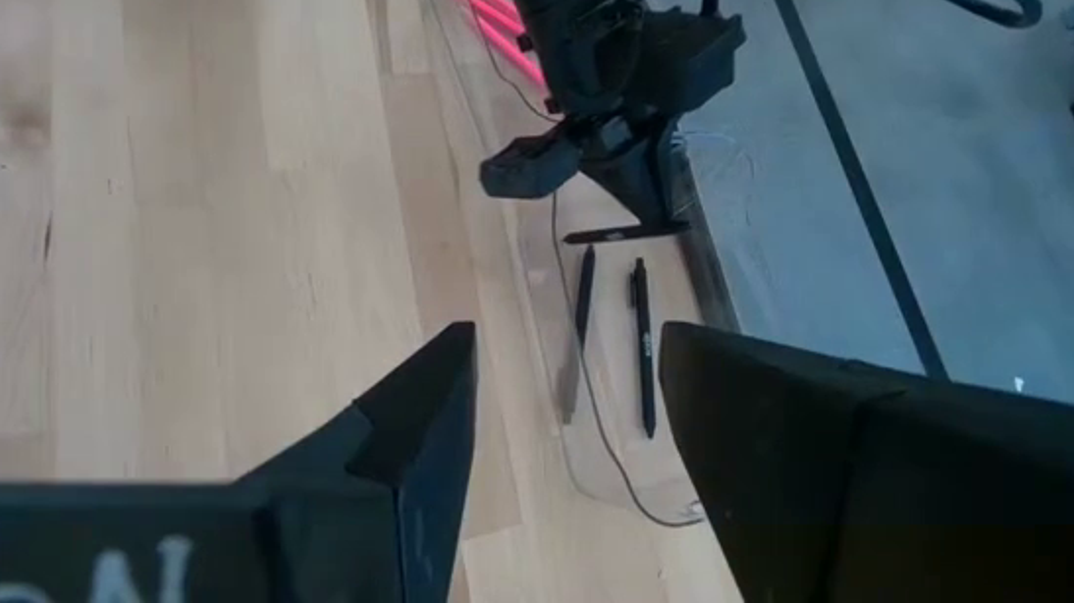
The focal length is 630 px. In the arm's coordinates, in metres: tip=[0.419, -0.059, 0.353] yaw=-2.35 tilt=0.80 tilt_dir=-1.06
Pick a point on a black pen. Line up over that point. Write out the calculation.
Black pen: pixel (639, 275)
Where the gripper would land: (373, 474)
Offset right in the picture ≈ 0.210 m
Offset up in the picture ≈ 0.164 m
Picture right, in the arm's axes = (cos(yaw), sin(yaw)) = (cos(-2.35), sin(-2.35)) = (-0.703, -0.711)
Picture up, in the arm's axes = (-sin(yaw), cos(yaw)) = (0.711, -0.703)
Move = offset right × picture right + offset up × picture up = 0.210 × (-0.703, -0.711) + 0.164 × (0.711, -0.703) = (-0.031, -0.265) m
New position = tip + move = (0.419, -0.059) + (-0.031, -0.265) = (0.388, -0.324) m
Distance to move = √((-0.031)² + (-0.265)²) = 0.267 m
Lined up before moving (within 0.02 m)? 0.267 ≥ 0.02, so no
